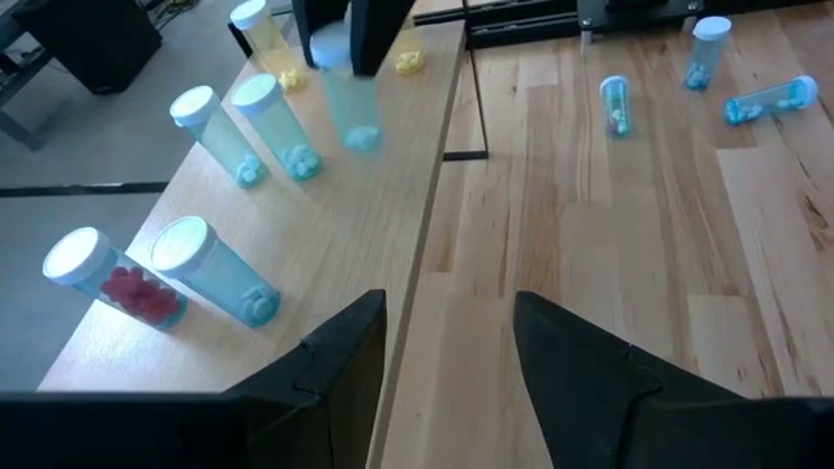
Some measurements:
Prompt: If the photo were cut vertically halfway between the yellow bottle at (276,59) and the blue bottle at (789,97), would the blue bottle at (789,97) be on the left or right piece?
Response: right

Prompt: Suppose the robot spins its wrist half a turn around the camera's viewing axis. Would the blue bottle at (789,97) then appear right or left of the yellow bottle at (276,59)?
Response: left

Prompt: Suppose I mirror this picture across its horizontal axis. Would the white cap at (76,255) then appear on the left or right?
Response: left

Prompt: In a selfie-style mirrored version of this photo, is the white cap at (76,255) on the right side?
Response: yes

Prompt: Suppose a sound pulse were emitted from the camera. Which would it hit sooner, the white cap at (76,255) or the blue bottle at (789,97)?
Response: the white cap

Prompt: After turning the picture upside down, would the white cap at (76,255) end up nearer the top edge than the blue bottle at (789,97)?
Response: yes

